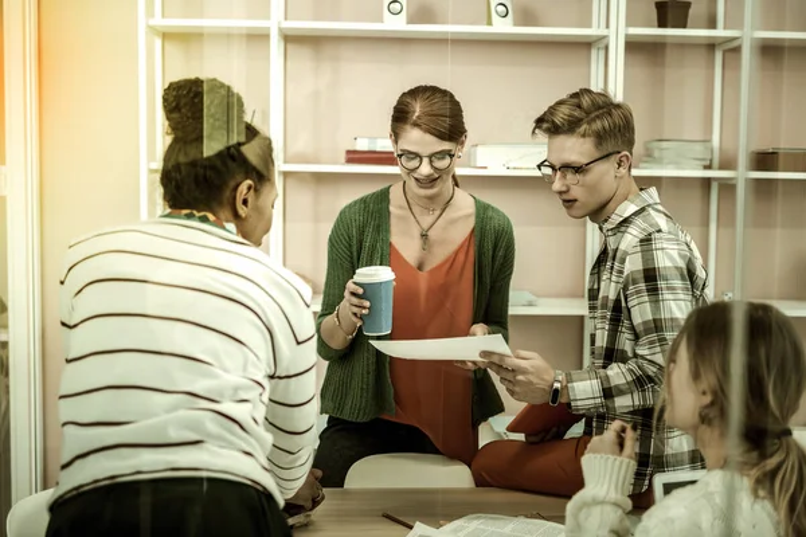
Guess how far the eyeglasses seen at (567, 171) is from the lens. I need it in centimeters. 257.4
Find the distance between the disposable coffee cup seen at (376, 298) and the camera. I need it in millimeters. 2472
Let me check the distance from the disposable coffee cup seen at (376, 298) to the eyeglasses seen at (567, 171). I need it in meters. 0.464
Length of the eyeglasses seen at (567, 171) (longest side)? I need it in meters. 0.159
